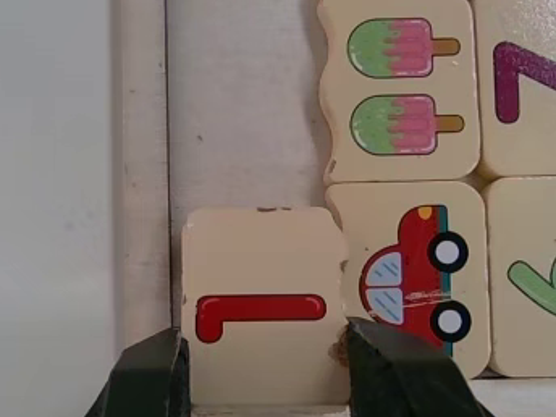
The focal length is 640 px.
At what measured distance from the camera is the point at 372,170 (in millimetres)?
116

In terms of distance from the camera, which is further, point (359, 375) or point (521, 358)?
point (521, 358)

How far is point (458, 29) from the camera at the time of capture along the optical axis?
122mm

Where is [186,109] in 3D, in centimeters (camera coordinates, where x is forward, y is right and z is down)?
(11.9, -1.7, -1.8)

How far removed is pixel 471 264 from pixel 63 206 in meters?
0.074

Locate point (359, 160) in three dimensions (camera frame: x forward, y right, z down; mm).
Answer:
(116, 14, -8)

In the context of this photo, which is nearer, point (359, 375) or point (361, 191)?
point (359, 375)

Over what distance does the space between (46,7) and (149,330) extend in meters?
0.064

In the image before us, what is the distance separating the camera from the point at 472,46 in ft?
0.400

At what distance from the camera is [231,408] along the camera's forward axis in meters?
0.093

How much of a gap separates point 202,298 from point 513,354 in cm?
5.6

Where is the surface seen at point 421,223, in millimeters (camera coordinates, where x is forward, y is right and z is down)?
(115, 25, 3)

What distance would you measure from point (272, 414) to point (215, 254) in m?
0.032

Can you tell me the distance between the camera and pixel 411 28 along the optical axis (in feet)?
0.398

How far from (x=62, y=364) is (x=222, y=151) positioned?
0.159ft

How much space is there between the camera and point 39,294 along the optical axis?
11.2cm

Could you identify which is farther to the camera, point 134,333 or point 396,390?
point 134,333

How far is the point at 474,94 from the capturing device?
0.120 m

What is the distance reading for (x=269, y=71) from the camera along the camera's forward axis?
12.1cm

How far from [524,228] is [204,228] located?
57 mm

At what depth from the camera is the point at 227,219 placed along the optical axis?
104 millimetres
